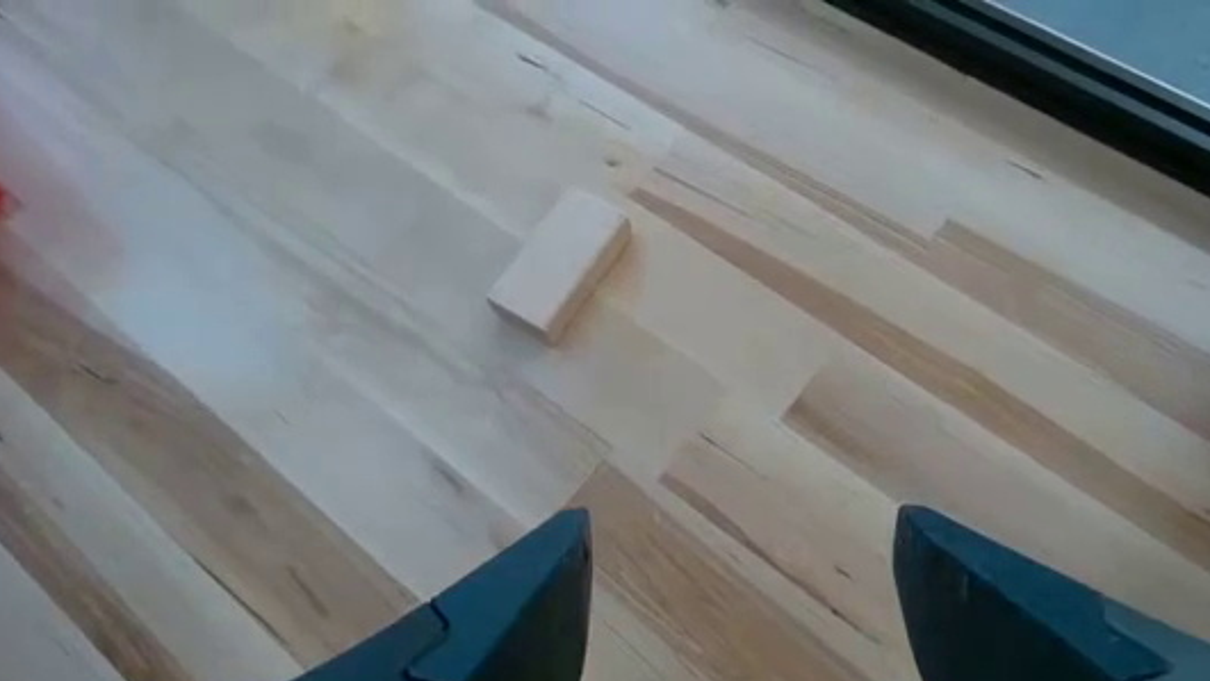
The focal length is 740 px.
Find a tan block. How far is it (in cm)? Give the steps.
Location: (559, 260)
Edge pixels: (521, 322), (606, 201)
Size in the image = √((606 - 521)² + (322 - 201)²) = 148 px
Physical size ≈ 6.2 cm
Depth = focal length · physical size / size in the image = 740 · 6.2 / 148 = 31.0 cm
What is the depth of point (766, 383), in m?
0.289
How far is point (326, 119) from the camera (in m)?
0.347
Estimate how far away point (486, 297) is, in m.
0.310
